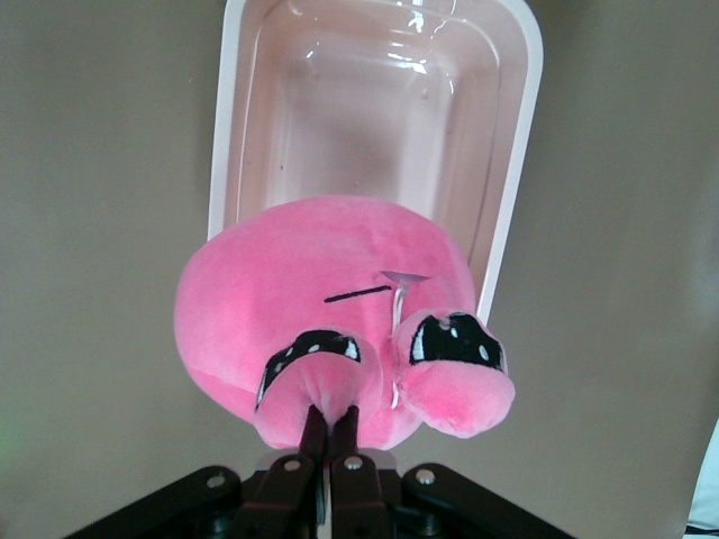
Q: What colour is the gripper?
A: The gripper is black.
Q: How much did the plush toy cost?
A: I can't tell its price from the photo.
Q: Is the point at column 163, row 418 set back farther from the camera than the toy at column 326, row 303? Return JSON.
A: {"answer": true}
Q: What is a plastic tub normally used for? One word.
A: Storage
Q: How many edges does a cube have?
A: A cube has 12 edges.
